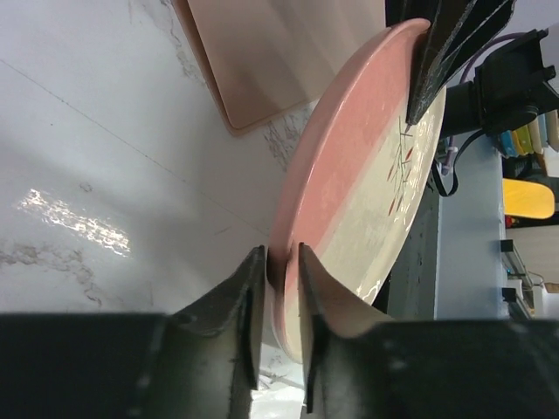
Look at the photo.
1. Estimate how much forward motion is left before the fingertips come level with the plate seen at (358, 172). Give it in millimeters. Roughly is fine. Answer in JSON.
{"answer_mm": 60}
2. Does the end effector need a leftward or rightward shift to align with the plate seen at (358, 172)? Answer in JSON.
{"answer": "right"}
